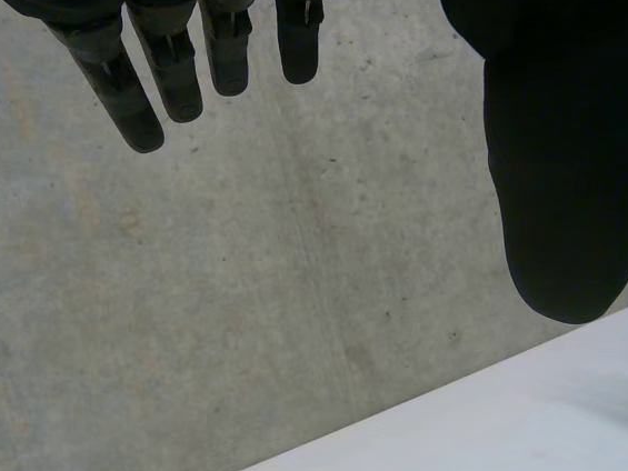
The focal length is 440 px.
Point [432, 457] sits 56.2 cm from the camera.
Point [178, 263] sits 64.7 cm from the camera.
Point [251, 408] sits 66.6 cm from the camera.
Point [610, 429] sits 51.9 cm from the camera.
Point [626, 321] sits 81.2 cm from the camera.
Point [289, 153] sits 70.1 cm from the camera.
